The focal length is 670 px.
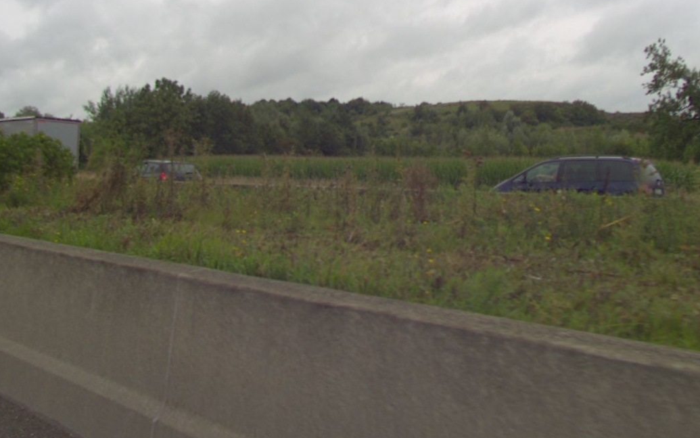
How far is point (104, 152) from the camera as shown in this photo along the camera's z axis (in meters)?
7.67

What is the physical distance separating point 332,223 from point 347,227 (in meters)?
0.44

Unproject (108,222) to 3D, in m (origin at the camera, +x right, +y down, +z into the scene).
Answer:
(-2.38, 0.02, 6.71)

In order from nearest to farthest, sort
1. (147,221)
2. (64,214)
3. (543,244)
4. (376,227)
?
1. (543,244)
2. (376,227)
3. (147,221)
4. (64,214)

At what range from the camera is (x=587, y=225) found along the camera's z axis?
193 inches

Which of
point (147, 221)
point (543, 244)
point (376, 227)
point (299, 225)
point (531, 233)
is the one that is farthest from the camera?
point (147, 221)

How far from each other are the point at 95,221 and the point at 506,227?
13.0 ft

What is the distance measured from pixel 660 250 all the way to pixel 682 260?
0.42ft

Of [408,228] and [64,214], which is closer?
[408,228]

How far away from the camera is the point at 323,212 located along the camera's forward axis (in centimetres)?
638

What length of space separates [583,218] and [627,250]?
118 cm

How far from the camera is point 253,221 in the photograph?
5899 millimetres

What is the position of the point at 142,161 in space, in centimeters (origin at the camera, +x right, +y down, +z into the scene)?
(-221, -60, 718)

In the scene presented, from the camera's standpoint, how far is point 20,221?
657 centimetres

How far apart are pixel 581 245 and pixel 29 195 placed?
6.85m

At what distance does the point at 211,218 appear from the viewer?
6.22 meters

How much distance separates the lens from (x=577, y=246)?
4.38 m

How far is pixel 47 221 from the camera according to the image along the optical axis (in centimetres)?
652

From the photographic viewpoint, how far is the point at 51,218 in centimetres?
690

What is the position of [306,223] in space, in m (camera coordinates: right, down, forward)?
(-0.37, 0.03, 5.72)

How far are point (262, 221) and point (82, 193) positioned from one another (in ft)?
14.9

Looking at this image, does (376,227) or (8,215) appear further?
(8,215)

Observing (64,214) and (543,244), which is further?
(64,214)
